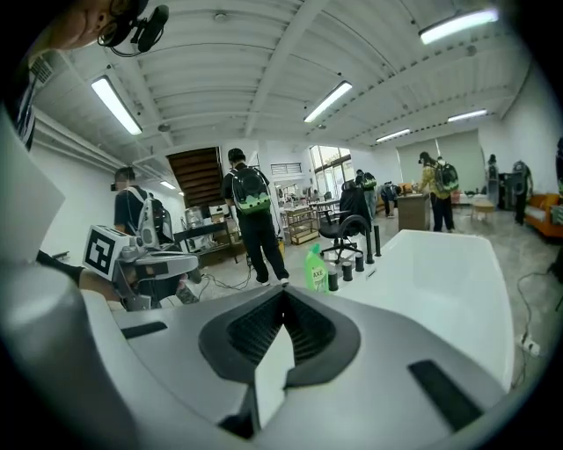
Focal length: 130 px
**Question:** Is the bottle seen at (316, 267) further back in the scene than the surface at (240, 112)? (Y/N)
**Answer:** N.

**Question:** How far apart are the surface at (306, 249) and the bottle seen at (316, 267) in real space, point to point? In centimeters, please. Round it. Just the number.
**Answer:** 216

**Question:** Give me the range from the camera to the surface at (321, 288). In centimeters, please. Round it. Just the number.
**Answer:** 48

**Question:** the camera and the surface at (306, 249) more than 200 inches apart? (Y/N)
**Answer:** N.

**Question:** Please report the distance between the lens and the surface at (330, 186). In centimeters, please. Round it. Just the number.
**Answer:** 496

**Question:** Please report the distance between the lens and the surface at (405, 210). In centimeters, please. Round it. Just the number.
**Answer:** 175

